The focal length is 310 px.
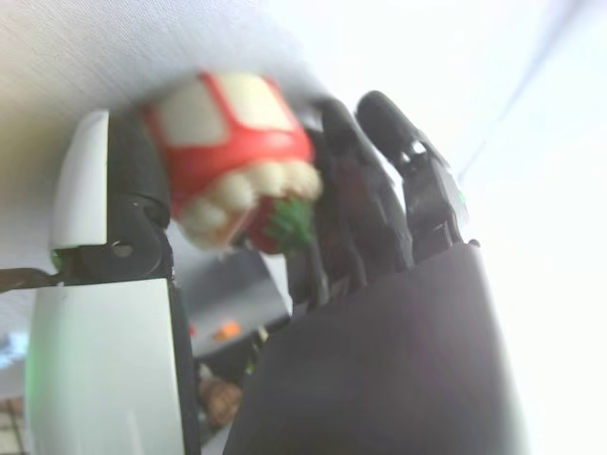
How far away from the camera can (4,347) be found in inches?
8.43
